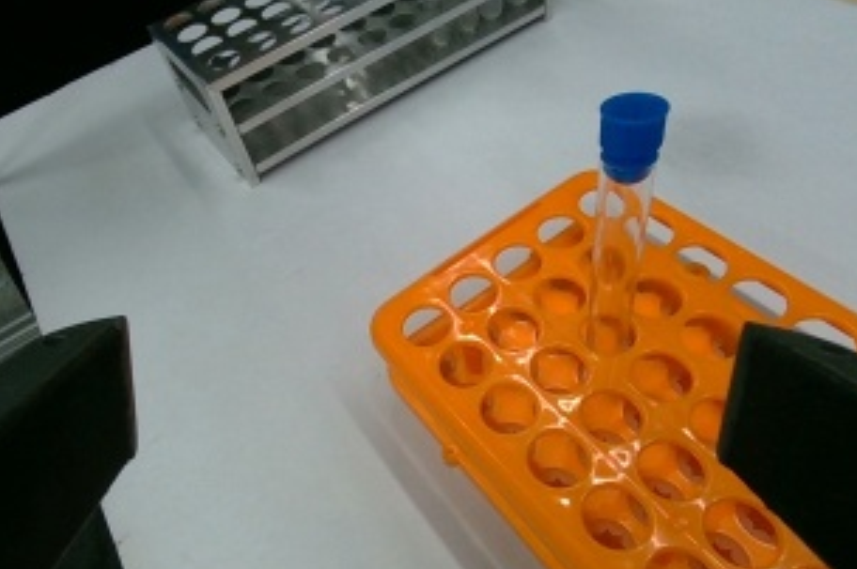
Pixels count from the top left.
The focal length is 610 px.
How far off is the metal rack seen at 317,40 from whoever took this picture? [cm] 35.8 centimeters
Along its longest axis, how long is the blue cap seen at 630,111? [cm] 2.2 centimeters
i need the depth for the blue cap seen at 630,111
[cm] 15.3 centimeters
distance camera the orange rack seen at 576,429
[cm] 18.8 centimeters
